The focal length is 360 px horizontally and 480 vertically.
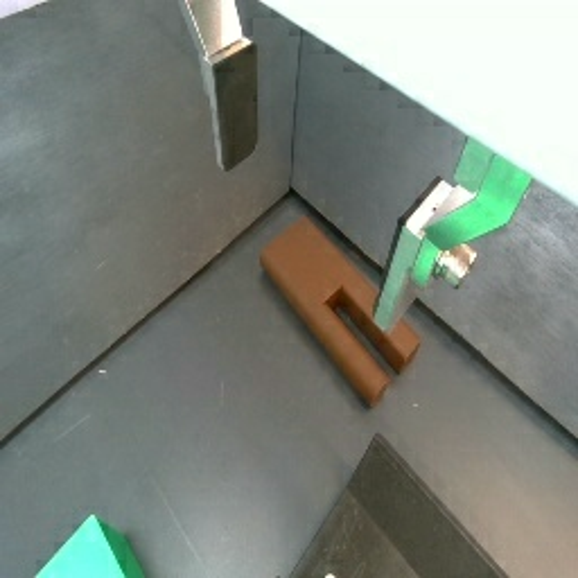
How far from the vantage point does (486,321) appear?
0.31 m

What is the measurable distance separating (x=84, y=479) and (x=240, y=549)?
12.9 centimetres

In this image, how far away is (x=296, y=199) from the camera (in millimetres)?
415

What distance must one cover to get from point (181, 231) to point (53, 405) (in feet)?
0.52

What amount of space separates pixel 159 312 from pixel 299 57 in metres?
0.27

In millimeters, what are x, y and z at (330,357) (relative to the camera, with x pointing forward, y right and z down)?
(320, 44, 45)

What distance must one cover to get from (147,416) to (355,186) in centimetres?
26.0

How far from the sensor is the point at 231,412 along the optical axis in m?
0.30

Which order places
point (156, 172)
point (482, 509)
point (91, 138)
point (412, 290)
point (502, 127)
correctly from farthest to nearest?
point (156, 172)
point (91, 138)
point (482, 509)
point (412, 290)
point (502, 127)

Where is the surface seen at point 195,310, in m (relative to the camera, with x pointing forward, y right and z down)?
(0.344, -0.084, 0.014)

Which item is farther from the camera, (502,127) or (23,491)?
(23,491)

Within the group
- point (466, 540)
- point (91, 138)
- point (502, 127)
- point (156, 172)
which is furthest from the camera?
point (156, 172)

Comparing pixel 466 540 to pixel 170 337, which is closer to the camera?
pixel 466 540

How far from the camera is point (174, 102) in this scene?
337mm

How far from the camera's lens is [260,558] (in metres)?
0.25

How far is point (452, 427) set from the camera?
0.29m

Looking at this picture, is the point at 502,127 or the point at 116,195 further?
the point at 116,195

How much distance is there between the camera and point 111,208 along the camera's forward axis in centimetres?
31.3

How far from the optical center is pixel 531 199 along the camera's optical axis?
0.963 feet

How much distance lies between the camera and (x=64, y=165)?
11.54 inches

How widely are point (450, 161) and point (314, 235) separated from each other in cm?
13.6

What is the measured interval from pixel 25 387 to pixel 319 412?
0.24 metres

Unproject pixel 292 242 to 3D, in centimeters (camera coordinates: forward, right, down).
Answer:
(35.3, 1.0, -3.6)
